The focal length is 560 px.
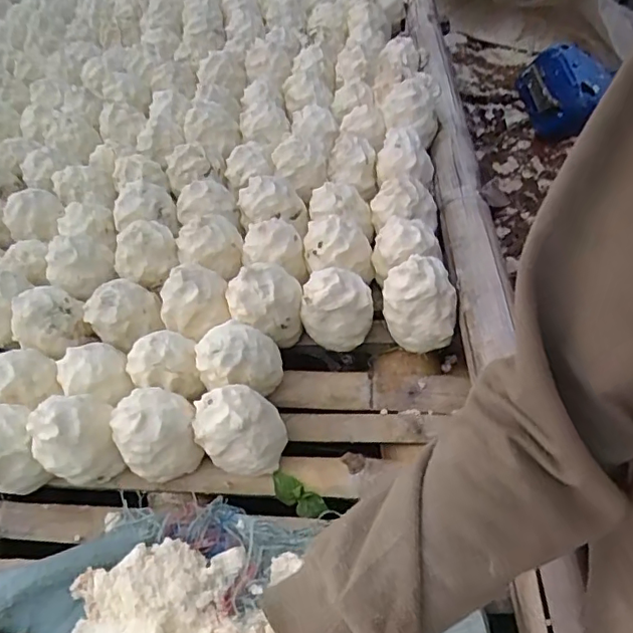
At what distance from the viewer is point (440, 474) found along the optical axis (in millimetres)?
329

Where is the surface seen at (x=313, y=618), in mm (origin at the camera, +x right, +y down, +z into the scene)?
(-1, 167, 311)

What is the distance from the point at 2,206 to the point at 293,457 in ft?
1.88

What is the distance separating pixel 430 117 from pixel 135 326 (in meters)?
0.52

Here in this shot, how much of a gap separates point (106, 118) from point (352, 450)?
0.67 meters

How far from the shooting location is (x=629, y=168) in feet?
0.91

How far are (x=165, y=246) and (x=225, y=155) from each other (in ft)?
0.77

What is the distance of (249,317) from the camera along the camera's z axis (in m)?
0.67

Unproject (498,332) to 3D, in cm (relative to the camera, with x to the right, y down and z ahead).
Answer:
(19.8, 1.7, 61.1)

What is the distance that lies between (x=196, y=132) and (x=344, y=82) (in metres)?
0.27

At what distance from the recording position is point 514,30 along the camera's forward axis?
7.407 feet

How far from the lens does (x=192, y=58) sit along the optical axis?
1.02 metres

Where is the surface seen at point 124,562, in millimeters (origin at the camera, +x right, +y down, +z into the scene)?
(-189, 242, 554)

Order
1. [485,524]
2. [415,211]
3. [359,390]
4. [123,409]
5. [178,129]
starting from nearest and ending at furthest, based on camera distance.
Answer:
[485,524] < [123,409] < [359,390] < [415,211] < [178,129]

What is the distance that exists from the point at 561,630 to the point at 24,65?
1231mm

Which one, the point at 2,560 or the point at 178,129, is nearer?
the point at 2,560

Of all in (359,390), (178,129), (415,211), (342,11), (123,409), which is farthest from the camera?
(342,11)

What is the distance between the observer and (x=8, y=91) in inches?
40.78

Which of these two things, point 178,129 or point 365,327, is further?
point 178,129

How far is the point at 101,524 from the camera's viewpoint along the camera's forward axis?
607 millimetres

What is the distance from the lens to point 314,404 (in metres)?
0.68

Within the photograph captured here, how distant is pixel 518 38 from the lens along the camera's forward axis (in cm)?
227.2

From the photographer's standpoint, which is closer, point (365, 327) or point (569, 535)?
point (569, 535)
